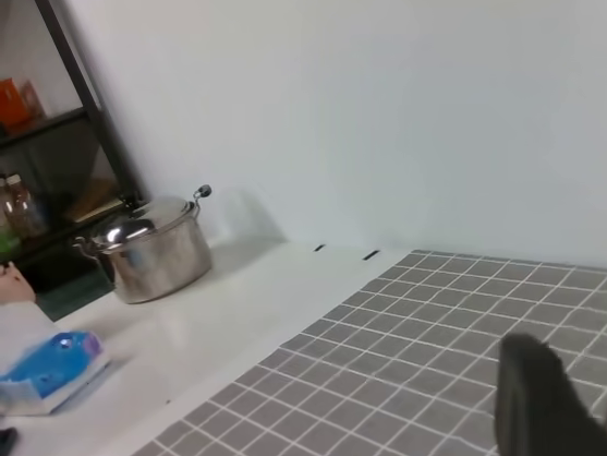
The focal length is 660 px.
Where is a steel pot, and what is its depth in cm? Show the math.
Position in the image: (154, 248)
Edge pixels: (138, 207), (172, 291)
Size in pixels = sqrt((172 - 138)^2 + (291 - 207)^2) = 91 px
True size: about 18.1 cm
Depth = focal length * true size / size in pixels = 660 * 18.1 / 91 = 131.3 cm
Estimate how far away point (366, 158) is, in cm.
103.1
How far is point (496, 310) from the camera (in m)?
0.785
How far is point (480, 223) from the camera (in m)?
0.920
